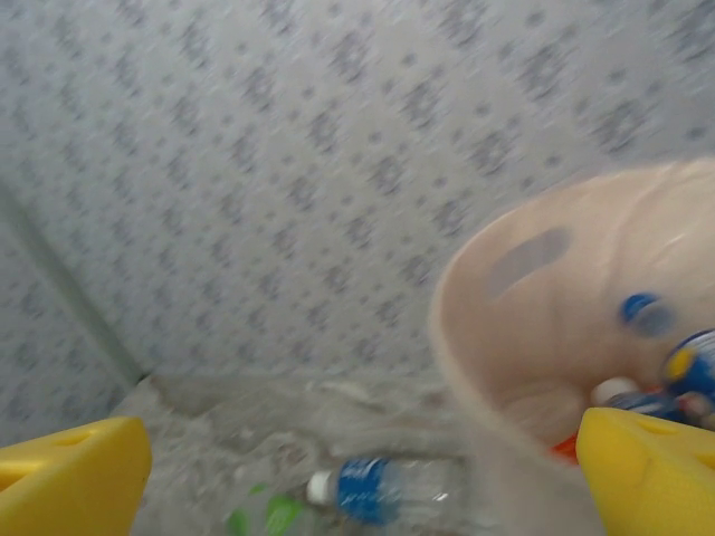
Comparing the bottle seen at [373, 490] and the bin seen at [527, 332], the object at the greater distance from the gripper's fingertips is the bottle.
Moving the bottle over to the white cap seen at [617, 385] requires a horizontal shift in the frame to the right.
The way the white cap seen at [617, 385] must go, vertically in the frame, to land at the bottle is down.
